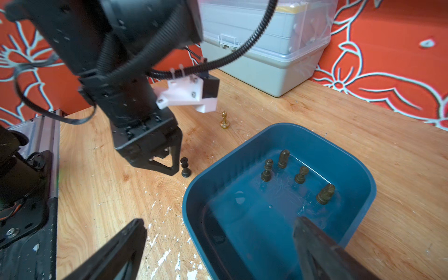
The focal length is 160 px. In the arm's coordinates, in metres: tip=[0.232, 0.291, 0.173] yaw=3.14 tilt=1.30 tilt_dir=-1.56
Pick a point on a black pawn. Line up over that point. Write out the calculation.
Black pawn: at (184, 160)
Spot straight below the gripper: (227, 277)
Gap right in the image ≈ -0.073 m
Gap up in the image ≈ 0.148 m
Image right, in the arm's axes = (cos(yaw), sin(yaw)) = (cos(3.14), sin(3.14)) = (-1.000, 0.002)
Image up, in the arm's axes = (-sin(yaw), cos(yaw)) = (-0.002, -1.000)
Move = gap right × image right + gap up × image up = -0.073 × (-1.000, 0.002) + 0.148 × (-0.002, -1.000) = (0.073, -0.148) m
Goal = tip + move = (0.232, 0.291) + (0.073, -0.148) = (0.305, 0.143) m
Length of the move = √(0.073² + (-0.148)²) = 0.165 m
Lined up before the move (within 0.02 m)? 0.165 ≥ 0.02, so no
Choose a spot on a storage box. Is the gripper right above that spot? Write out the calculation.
Storage box: at (279, 63)
Spot straight below the gripper: (227, 277)
Gap right in the image ≈ 0.147 m
Gap up in the image ≈ 0.378 m
Image right, in the arm's axes = (cos(yaw), sin(yaw)) = (cos(3.14), sin(3.14)) = (-1.000, 0.002)
Image up, in the arm's axes = (-sin(yaw), cos(yaw)) = (-0.002, -1.000)
Move = gap right × image right + gap up × image up = 0.147 × (-1.000, 0.002) + 0.378 × (-0.002, -1.000) = (-0.148, -0.378) m
Goal = tip + move = (0.232, 0.291) + (-0.148, -0.378) = (0.084, -0.087) m
Length of the move = √((-0.148)² + (-0.378)²) = 0.406 m
Lined up (within 0.02 m)? 0.406 ≥ 0.02, so no
